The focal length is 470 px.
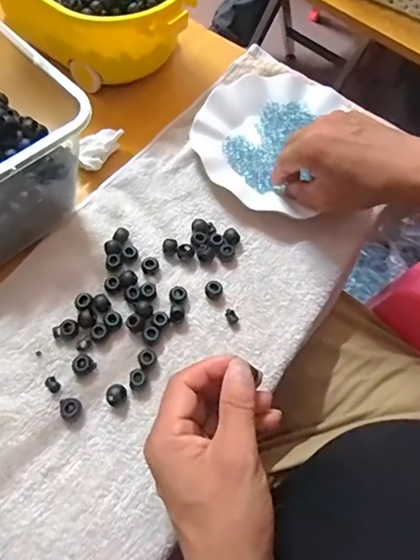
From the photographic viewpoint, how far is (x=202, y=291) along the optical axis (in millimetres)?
413

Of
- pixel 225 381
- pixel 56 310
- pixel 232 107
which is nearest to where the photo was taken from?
pixel 225 381

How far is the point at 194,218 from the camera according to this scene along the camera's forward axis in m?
0.445

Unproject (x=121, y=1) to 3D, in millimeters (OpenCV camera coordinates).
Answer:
(-95, -299, 452)

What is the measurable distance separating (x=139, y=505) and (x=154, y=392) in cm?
7.5

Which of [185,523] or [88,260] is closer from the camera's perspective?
[185,523]

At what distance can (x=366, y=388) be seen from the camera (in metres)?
0.448

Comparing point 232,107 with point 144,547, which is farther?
point 232,107

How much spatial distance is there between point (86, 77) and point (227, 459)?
40.2 cm

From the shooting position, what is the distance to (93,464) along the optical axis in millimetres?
354

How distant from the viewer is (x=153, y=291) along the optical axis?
0.402 m

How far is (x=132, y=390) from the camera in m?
0.371

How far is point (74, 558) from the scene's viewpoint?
33.0cm

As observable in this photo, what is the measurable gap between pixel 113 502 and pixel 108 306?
5.52 inches

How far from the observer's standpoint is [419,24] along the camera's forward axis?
0.628 meters

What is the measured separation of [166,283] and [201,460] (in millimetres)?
168

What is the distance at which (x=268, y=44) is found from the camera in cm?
123.4

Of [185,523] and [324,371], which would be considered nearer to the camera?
[185,523]

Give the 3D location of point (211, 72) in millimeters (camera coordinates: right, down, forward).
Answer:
(1, -269, 563)

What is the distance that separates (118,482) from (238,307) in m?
0.160

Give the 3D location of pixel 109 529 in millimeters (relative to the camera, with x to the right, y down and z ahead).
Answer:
(-69, 162, 339)

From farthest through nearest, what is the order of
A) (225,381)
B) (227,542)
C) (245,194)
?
(245,194)
(225,381)
(227,542)

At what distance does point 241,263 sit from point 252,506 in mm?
208
